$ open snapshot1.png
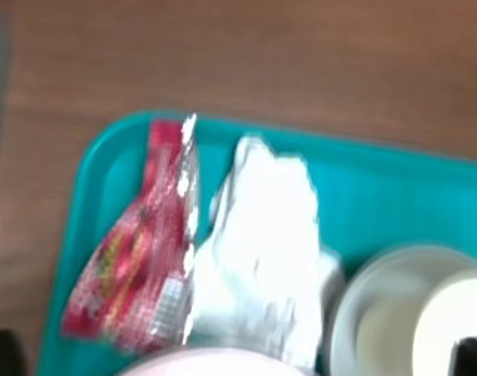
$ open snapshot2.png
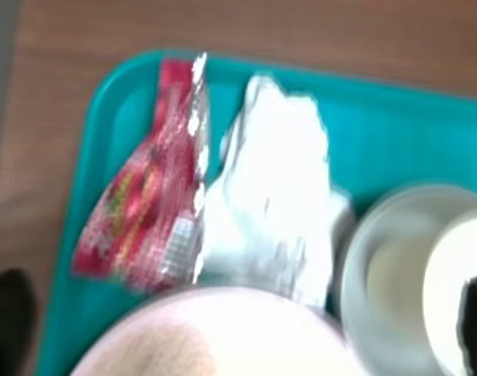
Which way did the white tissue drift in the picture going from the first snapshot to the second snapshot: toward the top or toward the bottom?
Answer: toward the top
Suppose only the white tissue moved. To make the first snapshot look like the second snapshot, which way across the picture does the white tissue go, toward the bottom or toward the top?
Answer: toward the top
